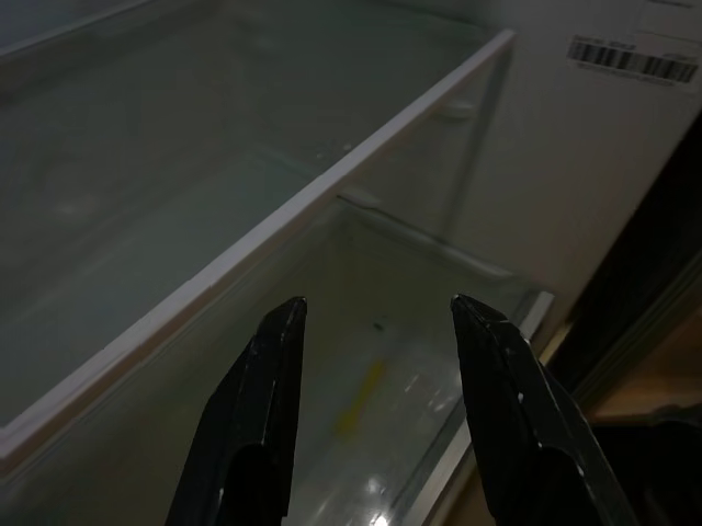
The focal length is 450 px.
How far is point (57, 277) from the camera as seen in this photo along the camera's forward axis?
0.425 metres

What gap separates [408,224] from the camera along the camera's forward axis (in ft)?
1.607

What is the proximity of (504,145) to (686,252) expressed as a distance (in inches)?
6.70

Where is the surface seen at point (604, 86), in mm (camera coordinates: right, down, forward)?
(155, -109, 275)

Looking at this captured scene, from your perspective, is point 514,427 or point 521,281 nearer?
point 514,427

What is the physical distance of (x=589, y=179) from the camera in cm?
32.9

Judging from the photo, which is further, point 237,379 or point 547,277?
point 547,277

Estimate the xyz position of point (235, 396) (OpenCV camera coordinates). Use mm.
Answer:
(-20, 22, 74)

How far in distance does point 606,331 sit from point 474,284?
0.522ft

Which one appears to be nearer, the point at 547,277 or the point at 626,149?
the point at 626,149

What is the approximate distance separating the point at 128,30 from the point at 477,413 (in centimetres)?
42.3

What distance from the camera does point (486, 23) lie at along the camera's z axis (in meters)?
0.295

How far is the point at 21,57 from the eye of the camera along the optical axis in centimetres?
32.1

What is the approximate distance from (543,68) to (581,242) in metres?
0.155

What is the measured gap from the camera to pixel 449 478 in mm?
336

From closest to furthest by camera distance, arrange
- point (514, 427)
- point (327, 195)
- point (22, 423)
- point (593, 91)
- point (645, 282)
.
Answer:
point (514, 427)
point (22, 423)
point (327, 195)
point (593, 91)
point (645, 282)

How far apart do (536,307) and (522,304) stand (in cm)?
2.0

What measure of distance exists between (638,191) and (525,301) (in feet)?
0.549

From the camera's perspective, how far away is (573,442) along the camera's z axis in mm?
66

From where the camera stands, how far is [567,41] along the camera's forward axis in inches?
10.61

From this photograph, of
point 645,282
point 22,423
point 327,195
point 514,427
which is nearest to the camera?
point 514,427

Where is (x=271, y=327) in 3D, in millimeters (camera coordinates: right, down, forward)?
(-17, 13, 89)

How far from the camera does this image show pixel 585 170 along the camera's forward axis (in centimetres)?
32.6
